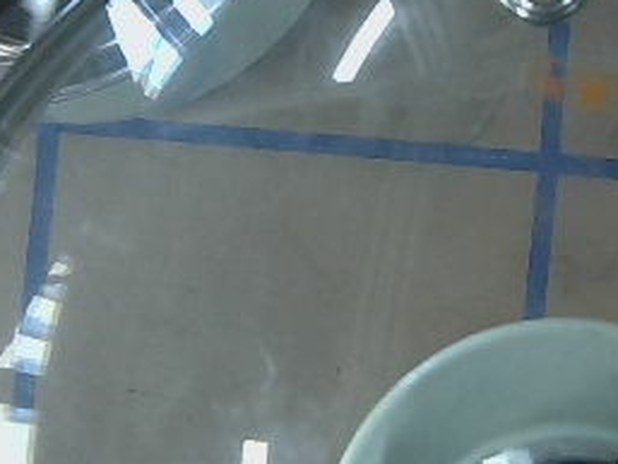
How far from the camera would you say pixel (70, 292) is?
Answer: 247 mm.
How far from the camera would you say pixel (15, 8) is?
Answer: 499 mm.
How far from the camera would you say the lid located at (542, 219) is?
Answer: 514 mm.
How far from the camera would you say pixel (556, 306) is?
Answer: 513 mm.
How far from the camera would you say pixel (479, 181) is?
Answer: 529 mm.
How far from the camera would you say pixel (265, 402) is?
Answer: 259 mm.
